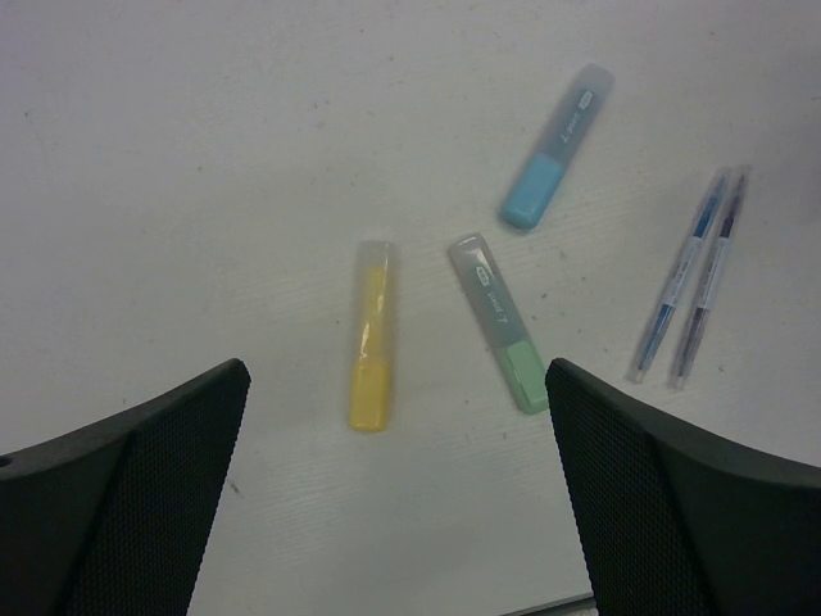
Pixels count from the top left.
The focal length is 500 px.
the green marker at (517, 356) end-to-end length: 4.6 inches
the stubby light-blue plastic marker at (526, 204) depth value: 12.1 inches
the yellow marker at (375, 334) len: 4.6 inches
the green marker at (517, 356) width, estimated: 0.9 inches
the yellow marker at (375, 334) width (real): 0.9 inches
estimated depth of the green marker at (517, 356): 11.9 inches
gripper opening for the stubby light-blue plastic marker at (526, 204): 0.8 inches
